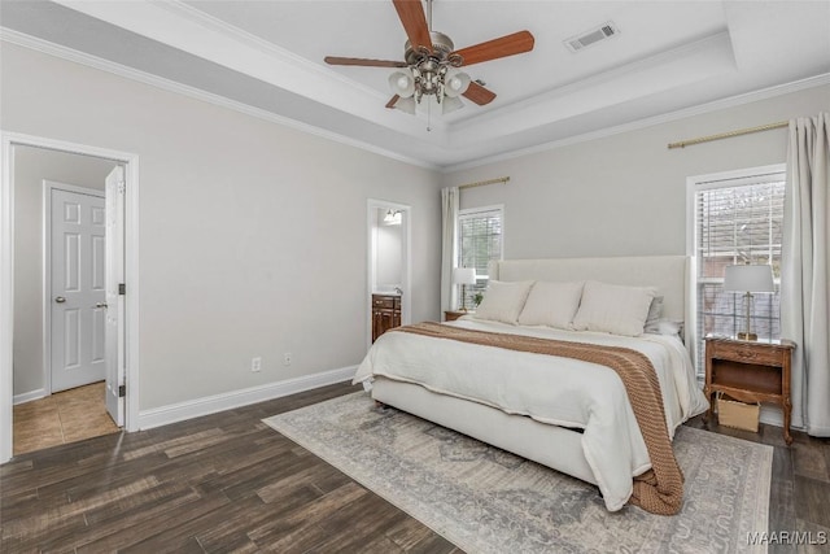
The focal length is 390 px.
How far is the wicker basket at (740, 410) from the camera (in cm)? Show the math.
Edges: (716, 407), (759, 420)
Real size: about 34.7 cm
Size in pixels = sqrt((759 - 716)^2 + (420 - 407)^2) = 45 px
Depth = focal length * real size / size in pixels = 390 * 34.7 / 45 = 300.7 cm
